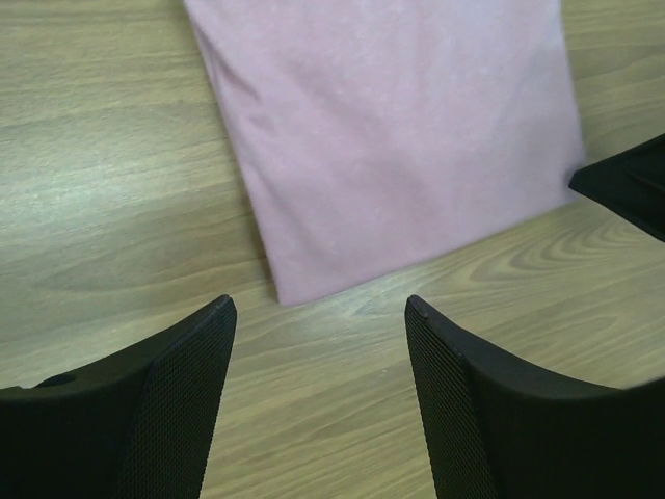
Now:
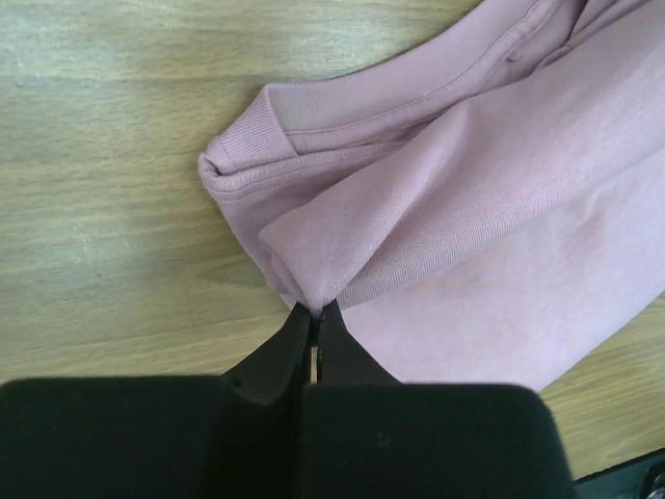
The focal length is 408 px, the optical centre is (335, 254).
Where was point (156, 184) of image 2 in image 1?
out of view
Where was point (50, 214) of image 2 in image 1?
out of view
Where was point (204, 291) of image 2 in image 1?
[42, 299]
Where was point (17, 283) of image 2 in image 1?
out of view
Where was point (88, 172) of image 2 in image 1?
out of view
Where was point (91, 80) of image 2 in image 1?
out of view
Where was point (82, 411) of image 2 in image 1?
on the gripper
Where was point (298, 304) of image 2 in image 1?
on the gripper
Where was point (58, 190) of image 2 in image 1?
out of view
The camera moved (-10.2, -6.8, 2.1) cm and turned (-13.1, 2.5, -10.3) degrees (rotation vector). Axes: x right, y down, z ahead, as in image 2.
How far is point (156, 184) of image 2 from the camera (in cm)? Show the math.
Match in image 1: out of view, so can't triangulate
Depth: about 15.6 cm
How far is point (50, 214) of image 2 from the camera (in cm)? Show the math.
Match in image 1: out of view, so can't triangulate
Depth: about 14.8 cm
